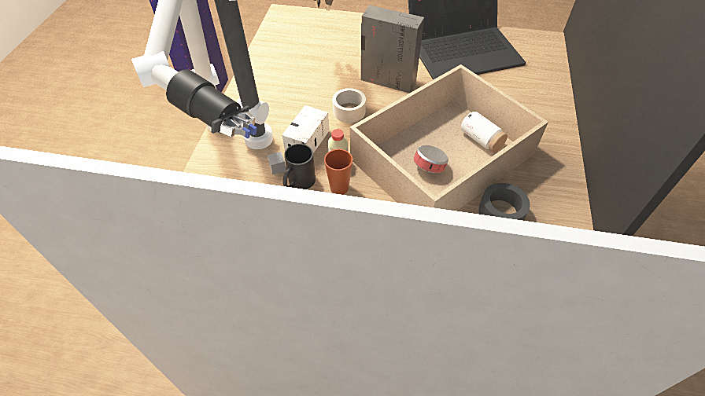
Tell me the distance between the box at pixel 390,48 and the can at pixel 430,159. In centimeters, please. Answer in JSON.
=> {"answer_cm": 37.4}
Taking 300 cm as the threshold, is the mug at pixel 300,171 beyond it from the camera? Answer in JSON.
=> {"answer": false}
Is it the spot at 666,189 or the block at pixel 277,163 that's farther from the camera? Answer in JSON.
=> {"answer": "block at pixel 277,163"}
Give the depth of the spot at 349,291 relative to the camera. In centimeters, please. Answer in JSON.
=> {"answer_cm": 71.3}
How far from the camera would you say the box at pixel 390,48 is in centimeters? Answer in JSON.
=> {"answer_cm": 135.0}
Taking depth into account, what's the distance between the mug at pixel 300,171 and the block at pixel 277,163 in centimeters? Answer in JSON.
=> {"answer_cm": 9.6}
